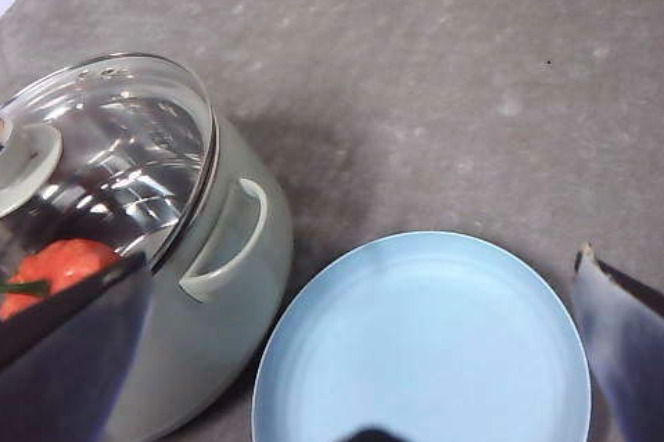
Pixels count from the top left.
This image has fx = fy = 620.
> Which side would I find the pumpkin located at <61, 262> on relative to my fingers, left or right?
left
> What is the lateral distance, with direction, from the gripper tips to the plate located at <420, 372> in cm? Digits only. Use signs: + is right.
3.6
> find the forward offset of the plate located at <420, 372> from the fingertips along the tool axis
Answer in cm. Digits only.
19.9
> In the end effector frame, what up/down move lines me up with the plate located at <420, 372> in cm? Digits only. Use signs: + is up.
-20.0
> Teleop check — nudging the hand 54cm forward, would it still be short of the pumpkin located at <61, 262>? Return a boolean.
False
